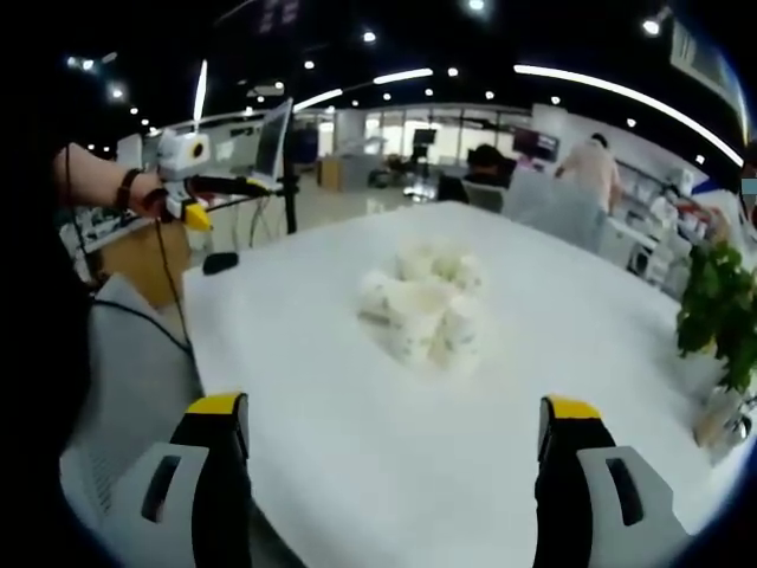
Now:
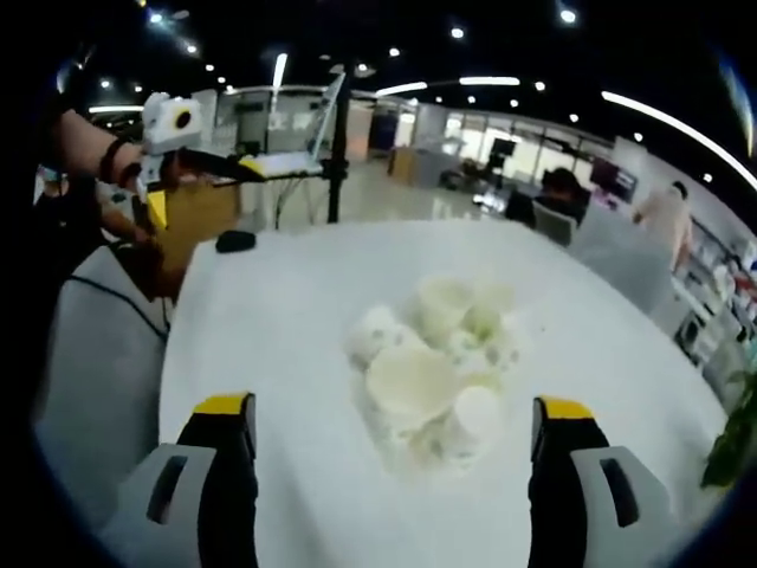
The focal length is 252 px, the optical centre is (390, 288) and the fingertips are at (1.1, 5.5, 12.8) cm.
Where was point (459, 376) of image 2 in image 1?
[445, 293]
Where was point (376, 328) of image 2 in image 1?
[377, 283]
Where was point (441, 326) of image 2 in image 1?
[418, 274]
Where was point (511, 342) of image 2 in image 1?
[472, 273]
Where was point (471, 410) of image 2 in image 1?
[461, 305]
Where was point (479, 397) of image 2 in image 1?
[463, 298]
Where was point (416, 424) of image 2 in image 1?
[430, 331]
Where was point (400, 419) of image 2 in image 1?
[418, 325]
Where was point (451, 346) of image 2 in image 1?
[430, 283]
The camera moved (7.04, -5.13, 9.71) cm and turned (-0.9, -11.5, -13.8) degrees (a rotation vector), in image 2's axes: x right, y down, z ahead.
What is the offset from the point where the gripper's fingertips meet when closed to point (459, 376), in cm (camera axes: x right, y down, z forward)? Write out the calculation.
In image 1: (445, 293)
Lens distortion: too large to triangulate
Estimated depth ≈ 20.9 cm
Right of the camera ≈ 6.1 cm
Down from the camera ≈ 7.9 cm
Offset = (right, down, depth) − fingertips = (6.1, 7.9, 20.9) − (1.1, 5.5, 12.8) = (5.0, 2.4, 8.1) cm
Between the fingers? no
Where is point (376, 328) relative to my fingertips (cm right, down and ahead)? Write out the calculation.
In image 1: (377, 283)
Lens distortion: small
With the camera's turn undone = (377, 283) rotated by (0.9, 11.5, 13.8) degrees = (429, 282)
Parallax in x = 429 − 376 = 53 px
Pixels from centre = 429 − 390 = 39 px
Depth = (focal length × move right − pixels from centre × move ahead) ÷ parallax = (252 × 7.04 − 39 × 9.71) ÷ 53 = (1774.08 − 378.69) ÷ 53 = 1395.39 ÷ 53 = 26.3 cm
Right of the camera = (x − centre x) × depth ÷ focal length = (376 − 390) × 26.3 ÷ 252 = -1.5 cm
Down from the camera = (y − centre y) × depth ÷ focal length = (328 − 288) × 26.3 ÷ 252 = 4.2 cm
Offset = (right, down, depth) − fingertips = (-1.5, 4.2, 26.3) − (1.1, 5.5, 12.8) = (-2.6, -1.3, 13.5) cm
Between the fingers? no
